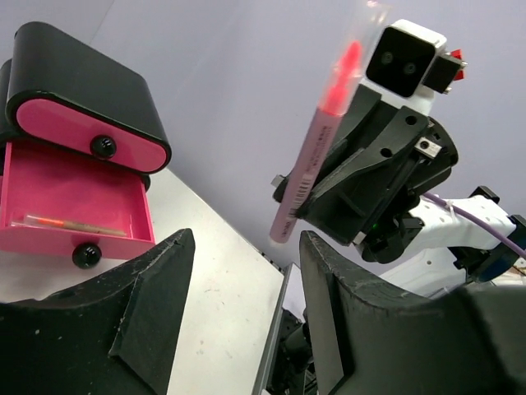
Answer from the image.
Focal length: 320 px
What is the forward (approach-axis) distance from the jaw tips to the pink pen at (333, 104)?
2.3 cm
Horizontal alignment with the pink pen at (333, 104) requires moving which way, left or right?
right
